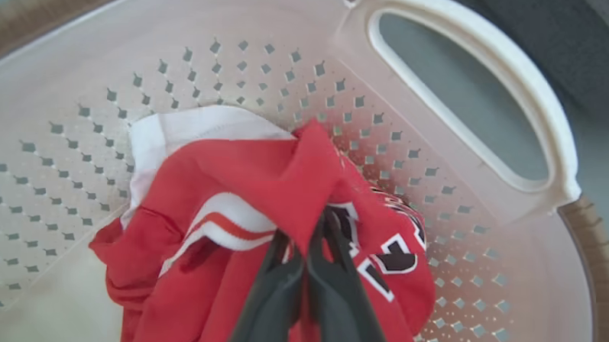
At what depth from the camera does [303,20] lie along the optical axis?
0.173 m

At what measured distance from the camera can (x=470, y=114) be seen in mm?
342

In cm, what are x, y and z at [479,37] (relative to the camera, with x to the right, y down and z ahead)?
(6.2, -4.7, 13.4)

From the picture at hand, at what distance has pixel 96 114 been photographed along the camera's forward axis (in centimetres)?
16.8

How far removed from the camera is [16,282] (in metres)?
0.201

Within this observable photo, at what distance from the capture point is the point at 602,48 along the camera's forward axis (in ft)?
0.828

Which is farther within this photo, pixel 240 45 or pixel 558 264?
pixel 240 45

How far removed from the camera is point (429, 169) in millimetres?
188

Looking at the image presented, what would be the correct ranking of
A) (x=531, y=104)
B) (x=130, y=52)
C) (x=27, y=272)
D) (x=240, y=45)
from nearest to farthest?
(x=531, y=104), (x=130, y=52), (x=240, y=45), (x=27, y=272)

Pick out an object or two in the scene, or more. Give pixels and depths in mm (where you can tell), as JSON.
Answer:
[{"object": "cream laundry basket", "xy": [4, 140], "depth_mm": 142}, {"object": "red jersey", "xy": [242, 180]}]

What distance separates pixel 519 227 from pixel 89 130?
0.663 feet

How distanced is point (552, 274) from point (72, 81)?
21.3 centimetres

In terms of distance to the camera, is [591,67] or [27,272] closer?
[27,272]

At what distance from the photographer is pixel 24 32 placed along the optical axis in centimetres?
12.3

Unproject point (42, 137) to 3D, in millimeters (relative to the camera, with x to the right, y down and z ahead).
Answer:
(-111, -15, 156)

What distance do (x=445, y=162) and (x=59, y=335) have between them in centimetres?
24.4

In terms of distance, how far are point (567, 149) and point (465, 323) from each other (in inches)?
4.01

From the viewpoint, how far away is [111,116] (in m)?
0.176
